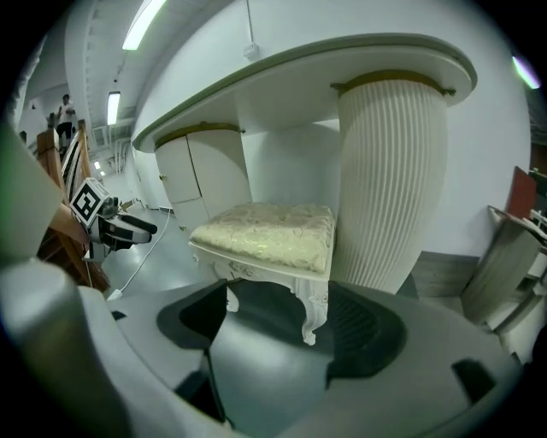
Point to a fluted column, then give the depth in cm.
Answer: (x=389, y=180), 19.6 cm
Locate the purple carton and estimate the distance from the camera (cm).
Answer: not in the image
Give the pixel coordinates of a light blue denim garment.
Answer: no light blue denim garment visible
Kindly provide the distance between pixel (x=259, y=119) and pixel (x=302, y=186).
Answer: 43.2 cm
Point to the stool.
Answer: (x=269, y=235)
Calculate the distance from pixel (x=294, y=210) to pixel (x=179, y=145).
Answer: 44.2 cm
